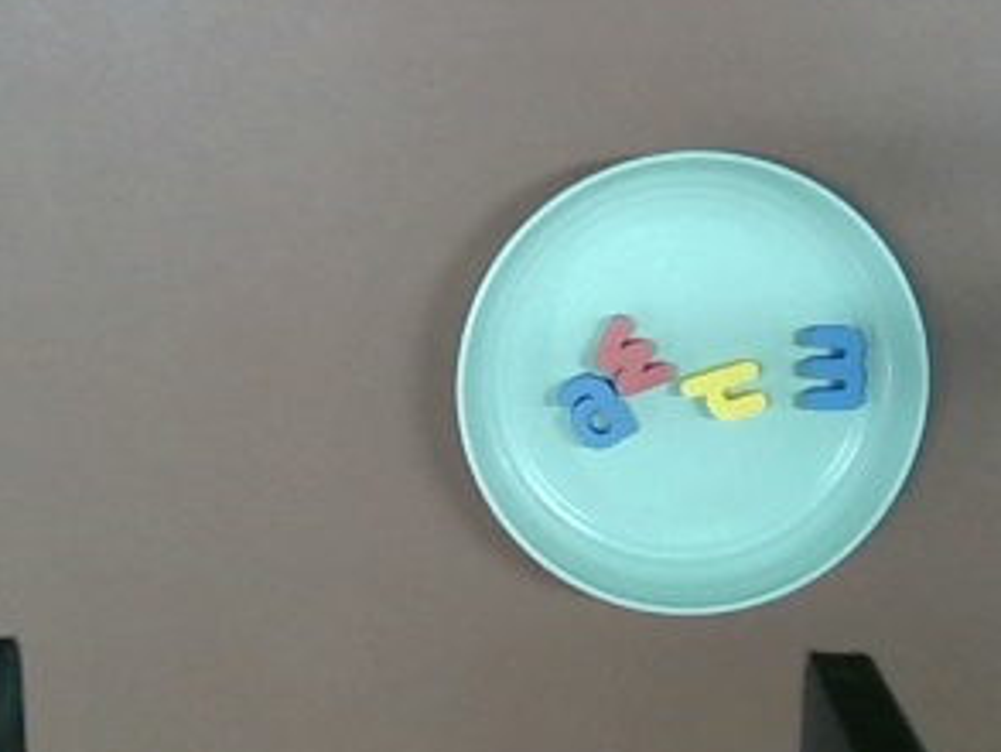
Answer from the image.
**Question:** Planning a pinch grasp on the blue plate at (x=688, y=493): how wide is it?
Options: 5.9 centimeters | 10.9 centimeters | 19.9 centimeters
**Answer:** 19.9 centimeters

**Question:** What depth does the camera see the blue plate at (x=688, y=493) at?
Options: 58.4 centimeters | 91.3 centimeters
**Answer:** 58.4 centimeters

